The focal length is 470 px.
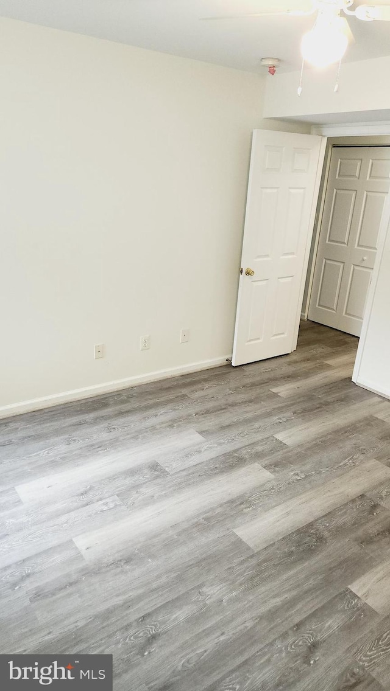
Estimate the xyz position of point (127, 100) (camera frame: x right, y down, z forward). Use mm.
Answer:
(-446, -1614, 3107)

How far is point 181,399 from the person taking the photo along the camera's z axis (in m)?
3.65

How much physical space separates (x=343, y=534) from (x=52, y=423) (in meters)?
1.95

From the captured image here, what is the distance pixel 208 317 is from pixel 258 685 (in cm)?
285

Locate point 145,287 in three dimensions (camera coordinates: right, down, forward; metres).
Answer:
(-0.38, -0.45, 3.62)

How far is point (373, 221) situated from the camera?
499 centimetres

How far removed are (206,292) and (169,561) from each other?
2362mm

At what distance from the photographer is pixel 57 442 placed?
3.00 m

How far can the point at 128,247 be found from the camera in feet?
11.3

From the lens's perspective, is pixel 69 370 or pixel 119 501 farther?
pixel 69 370

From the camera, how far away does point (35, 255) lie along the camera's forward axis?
10.00 ft

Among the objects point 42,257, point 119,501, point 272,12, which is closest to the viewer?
point 272,12

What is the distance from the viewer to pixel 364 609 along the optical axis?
6.47 ft

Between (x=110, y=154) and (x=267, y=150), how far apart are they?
131 centimetres

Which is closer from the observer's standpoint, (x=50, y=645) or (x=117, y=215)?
(x=50, y=645)

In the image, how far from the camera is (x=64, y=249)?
3.15 meters

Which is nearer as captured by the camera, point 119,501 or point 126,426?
point 119,501

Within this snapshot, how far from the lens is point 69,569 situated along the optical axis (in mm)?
2086

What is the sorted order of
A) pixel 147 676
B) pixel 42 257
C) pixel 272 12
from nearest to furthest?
pixel 147 676 < pixel 272 12 < pixel 42 257

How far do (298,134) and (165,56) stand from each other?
50.5 inches

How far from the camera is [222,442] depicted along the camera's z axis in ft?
10.2

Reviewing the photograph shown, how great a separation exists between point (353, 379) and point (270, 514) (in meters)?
1.99

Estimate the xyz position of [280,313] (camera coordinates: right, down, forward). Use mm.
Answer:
(795, -299, 4430)
